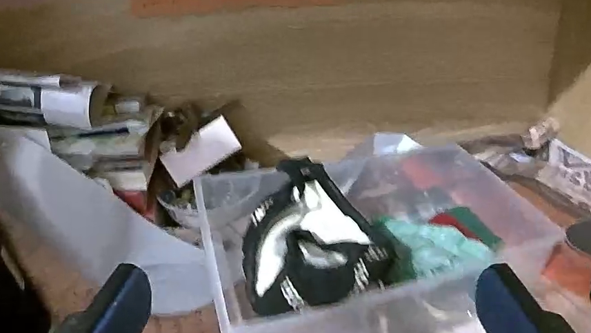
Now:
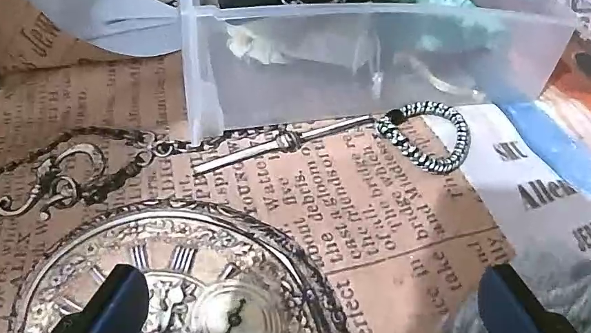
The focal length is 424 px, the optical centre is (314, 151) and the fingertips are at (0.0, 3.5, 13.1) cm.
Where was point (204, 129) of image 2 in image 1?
out of view
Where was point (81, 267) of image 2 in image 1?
out of view
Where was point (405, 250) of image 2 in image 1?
out of view
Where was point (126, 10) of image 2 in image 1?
[158, 257]
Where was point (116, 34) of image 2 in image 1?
[154, 282]
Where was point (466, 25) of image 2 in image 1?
[458, 271]
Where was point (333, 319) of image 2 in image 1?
out of view
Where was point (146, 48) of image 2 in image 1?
[183, 301]
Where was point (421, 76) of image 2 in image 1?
[420, 308]
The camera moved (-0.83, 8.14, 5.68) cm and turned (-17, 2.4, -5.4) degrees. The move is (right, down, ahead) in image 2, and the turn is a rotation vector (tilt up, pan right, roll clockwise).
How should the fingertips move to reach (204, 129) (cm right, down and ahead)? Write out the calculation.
Same point in image 1: out of view, so can't triangulate
Estimated depth ≈ 21.1 cm
Right of the camera = (x − centre x) × depth ÷ focal length = (204 − 314) × 21.1 ÷ 424 = -5.5 cm
Down from the camera = (y − centre y) × depth ÷ focal length = (129 − 151) × 21.1 ÷ 424 = -1.1 cm
From the fingertips = (right, down, depth) − fingertips = (-5.5, -1.1, 21.1) − (0.0, 3.5, 13.1) = (-5.5, -4.6, 8.0) cm
Between the fingers? no
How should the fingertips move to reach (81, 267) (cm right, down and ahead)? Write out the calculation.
Same point in image 1: out of view, so can't triangulate
Estimated depth ≈ 15.1 cm
Right of the camera ≈ -9.6 cm
Down from the camera ≈ 4.8 cm
From the fingertips = (right, down, depth) − fingertips = (-9.6, 4.8, 15.1) − (0.0, 3.5, 13.1) = (-9.6, 1.3, 2.0) cm
Between the fingers? no
